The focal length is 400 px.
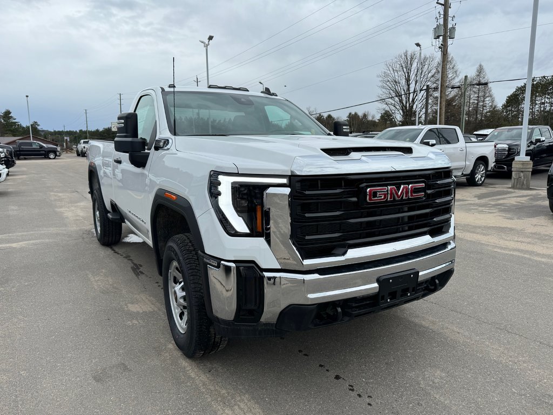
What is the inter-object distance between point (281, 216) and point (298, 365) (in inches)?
47.3

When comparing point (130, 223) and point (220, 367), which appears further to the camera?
point (130, 223)

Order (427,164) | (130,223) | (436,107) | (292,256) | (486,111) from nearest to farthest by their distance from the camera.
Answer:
(292,256) → (427,164) → (130,223) → (436,107) → (486,111)

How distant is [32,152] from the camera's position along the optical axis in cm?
3725

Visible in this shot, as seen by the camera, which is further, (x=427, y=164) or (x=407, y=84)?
(x=407, y=84)

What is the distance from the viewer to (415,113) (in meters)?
51.3

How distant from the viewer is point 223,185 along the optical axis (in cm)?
226

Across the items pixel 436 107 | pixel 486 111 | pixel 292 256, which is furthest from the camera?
pixel 486 111

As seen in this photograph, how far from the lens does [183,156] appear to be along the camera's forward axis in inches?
111

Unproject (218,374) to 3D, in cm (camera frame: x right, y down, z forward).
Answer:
(-38, 110, 265)

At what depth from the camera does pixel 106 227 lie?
5.62 metres

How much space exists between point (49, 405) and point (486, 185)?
13489 mm

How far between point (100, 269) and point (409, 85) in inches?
2119

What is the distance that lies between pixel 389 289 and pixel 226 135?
6.33 ft

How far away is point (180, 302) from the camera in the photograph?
9.31 ft

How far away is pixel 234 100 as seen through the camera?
4.05 meters

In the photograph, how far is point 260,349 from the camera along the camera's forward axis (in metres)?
2.97

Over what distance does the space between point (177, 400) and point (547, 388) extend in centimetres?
225

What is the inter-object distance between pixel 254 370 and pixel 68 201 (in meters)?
9.64

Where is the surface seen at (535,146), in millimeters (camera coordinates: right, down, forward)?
(9216, -2158, 14273)

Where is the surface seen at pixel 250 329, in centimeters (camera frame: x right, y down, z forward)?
(-14, 69, 226)

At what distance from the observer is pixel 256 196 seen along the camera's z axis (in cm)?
220

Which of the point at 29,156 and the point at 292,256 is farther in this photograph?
the point at 29,156
